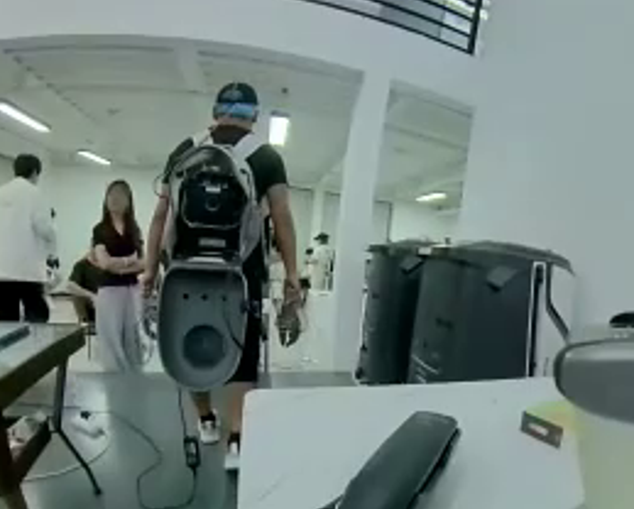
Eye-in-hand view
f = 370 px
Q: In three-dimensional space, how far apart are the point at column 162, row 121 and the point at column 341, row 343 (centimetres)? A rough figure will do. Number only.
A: 388
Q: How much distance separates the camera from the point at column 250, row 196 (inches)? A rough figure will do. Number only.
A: 59
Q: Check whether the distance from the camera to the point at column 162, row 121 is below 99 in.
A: No
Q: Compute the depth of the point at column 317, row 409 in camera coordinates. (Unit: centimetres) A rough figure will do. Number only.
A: 48
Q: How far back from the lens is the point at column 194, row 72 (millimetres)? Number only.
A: 3502
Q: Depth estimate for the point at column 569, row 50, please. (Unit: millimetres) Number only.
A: 1888
